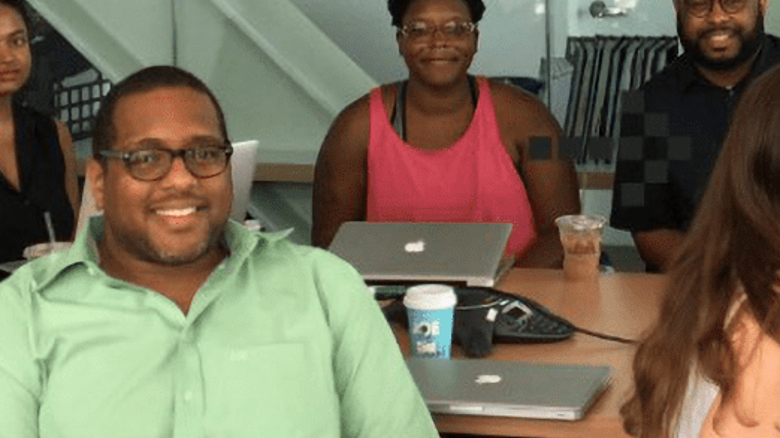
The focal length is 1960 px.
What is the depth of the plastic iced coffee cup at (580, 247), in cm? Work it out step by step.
Edges: (579, 214), (579, 280)
Actual span ≈ 13.4 cm
Apparent span = 280 − 214 = 66 px
Depth = focal length × actual span ÷ apparent span = 1960 × 13.4 ÷ 66 = 397.9 cm
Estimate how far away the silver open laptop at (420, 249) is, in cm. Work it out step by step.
Edges: (331, 251), (505, 255)
Actual span ≈ 34.2 cm
Apparent span = √((505 − 331)² + (255 − 251)²) = 174 px
Depth = focal length × actual span ÷ apparent span = 1960 × 34.2 ÷ 174 = 385.2 cm
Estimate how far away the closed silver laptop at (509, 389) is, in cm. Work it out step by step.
Edges: (411, 375), (610, 384)
Actual span ≈ 31.4 cm
Apparent span = √((610 − 411)² + (384 − 375)²) = 199 px
Depth = focal length × actual span ÷ apparent span = 1960 × 31.4 ÷ 199 = 309.3 cm
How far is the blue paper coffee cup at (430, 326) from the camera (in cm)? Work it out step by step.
Edges: (431, 283), (431, 358)
Actual span ≈ 12.7 cm
Apparent span = 358 − 283 = 75 px
Depth = focal length × actual span ÷ apparent span = 1960 × 12.7 ÷ 75 = 331.9 cm
